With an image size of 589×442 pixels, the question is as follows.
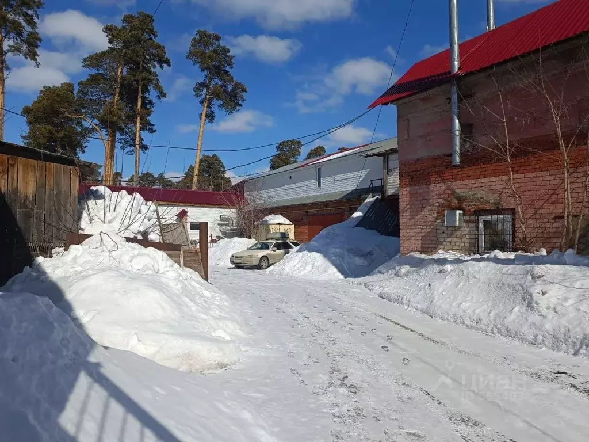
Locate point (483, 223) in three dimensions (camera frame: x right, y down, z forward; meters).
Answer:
(5.49, 0.08, 12.42)

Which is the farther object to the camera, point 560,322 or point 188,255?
point 188,255

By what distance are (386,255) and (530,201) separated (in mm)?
7880

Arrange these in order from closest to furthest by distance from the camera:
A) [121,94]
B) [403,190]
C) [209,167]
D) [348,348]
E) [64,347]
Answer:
[64,347] < [348,348] < [403,190] < [121,94] < [209,167]

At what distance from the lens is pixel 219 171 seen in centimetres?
6019

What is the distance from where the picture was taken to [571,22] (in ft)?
35.4

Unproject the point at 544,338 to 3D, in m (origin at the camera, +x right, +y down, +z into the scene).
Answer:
(3.95, 1.86, 6.75)

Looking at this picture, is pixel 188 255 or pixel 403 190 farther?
pixel 403 190

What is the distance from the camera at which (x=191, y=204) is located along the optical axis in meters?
34.0

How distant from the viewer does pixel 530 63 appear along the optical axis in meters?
11.2

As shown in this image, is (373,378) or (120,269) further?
(120,269)

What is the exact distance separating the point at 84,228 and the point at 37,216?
150 centimetres

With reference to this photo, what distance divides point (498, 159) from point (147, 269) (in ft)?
32.0

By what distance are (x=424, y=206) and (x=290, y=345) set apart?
864 centimetres

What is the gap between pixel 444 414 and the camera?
14.5 feet

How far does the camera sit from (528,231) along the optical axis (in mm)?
11172

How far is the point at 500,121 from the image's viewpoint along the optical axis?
1206cm

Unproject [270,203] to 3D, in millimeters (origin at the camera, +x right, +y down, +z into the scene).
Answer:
(-2027, -1455, 35438)

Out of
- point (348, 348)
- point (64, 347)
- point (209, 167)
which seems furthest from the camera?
point (209, 167)

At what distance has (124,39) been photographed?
95.1 feet

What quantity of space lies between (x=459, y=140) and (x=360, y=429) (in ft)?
35.3

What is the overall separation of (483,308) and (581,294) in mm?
1692

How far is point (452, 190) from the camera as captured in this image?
13.2 meters
